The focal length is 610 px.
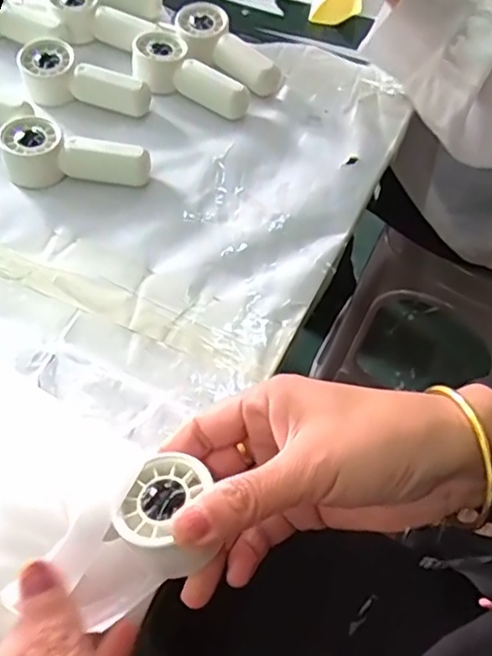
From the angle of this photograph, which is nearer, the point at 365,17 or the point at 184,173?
the point at 184,173

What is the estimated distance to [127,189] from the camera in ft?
1.553

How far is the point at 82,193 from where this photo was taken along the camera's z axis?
469 mm

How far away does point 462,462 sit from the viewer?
0.267m

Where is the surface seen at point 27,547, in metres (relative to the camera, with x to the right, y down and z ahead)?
(-0.101, 0.101, 0.282)

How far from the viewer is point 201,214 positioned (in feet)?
1.519

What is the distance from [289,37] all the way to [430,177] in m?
0.227

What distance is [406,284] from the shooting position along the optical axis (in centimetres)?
88.0

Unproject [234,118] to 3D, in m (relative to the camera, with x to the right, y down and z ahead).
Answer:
(-0.010, -0.178, 0.519)

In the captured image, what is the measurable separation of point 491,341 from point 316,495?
0.653 m

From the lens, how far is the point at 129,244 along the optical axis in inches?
17.49

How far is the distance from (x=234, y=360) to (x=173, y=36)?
319 millimetres

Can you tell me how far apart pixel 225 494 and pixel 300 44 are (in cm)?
48.8

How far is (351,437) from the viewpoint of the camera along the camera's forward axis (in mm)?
261

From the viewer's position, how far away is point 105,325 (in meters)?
0.407

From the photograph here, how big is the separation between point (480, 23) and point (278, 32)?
8.59 inches

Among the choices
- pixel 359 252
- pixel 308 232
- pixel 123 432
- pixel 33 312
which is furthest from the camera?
pixel 359 252

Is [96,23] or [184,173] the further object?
[96,23]

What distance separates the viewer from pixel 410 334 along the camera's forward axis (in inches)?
47.85

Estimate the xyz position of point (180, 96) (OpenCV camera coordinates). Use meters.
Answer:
(-0.057, -0.202, 0.531)

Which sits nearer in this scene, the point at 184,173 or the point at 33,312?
the point at 33,312

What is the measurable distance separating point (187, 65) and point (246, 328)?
0.247 meters

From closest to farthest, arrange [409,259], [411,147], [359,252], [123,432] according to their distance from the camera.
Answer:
[123,432]
[411,147]
[409,259]
[359,252]
